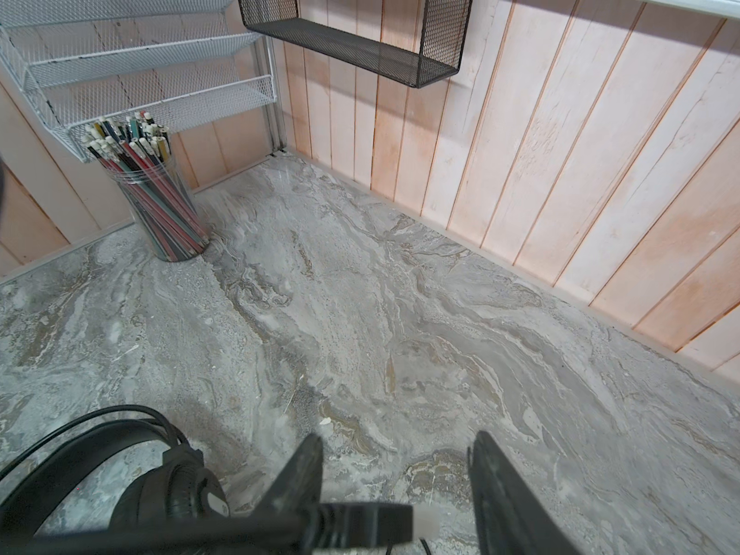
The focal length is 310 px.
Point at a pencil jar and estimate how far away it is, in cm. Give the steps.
Position in the image: (154, 188)
Opposite edges: (140, 164), (183, 260)
Span in pixels = sqrt((183 - 140)^2 + (260 - 164)^2) = 105 px
Real span: about 14.7 cm
Depth = focal length * real span / span in pixels = 310 * 14.7 / 105 = 43.4 cm
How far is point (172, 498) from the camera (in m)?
0.23
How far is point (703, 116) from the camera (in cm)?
35.4
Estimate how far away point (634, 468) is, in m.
0.36
